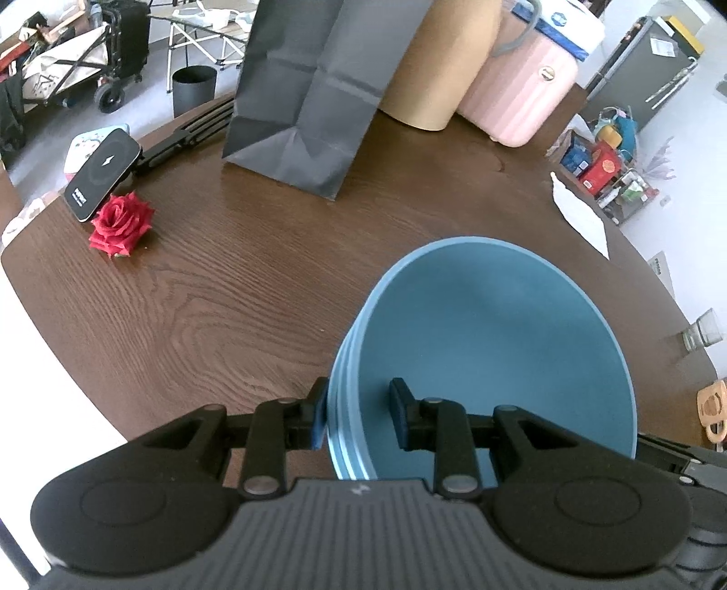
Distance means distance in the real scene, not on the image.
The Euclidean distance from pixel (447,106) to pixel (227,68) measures 192.5 cm.
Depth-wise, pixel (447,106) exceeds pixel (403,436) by 34.2 cm.
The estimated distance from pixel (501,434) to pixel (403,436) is 3.3 cm.
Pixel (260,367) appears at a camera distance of 24.3 cm.
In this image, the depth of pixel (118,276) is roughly 23.1 cm.
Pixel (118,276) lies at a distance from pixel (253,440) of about 24.2 cm.
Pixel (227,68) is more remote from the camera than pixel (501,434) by 154.6 cm.
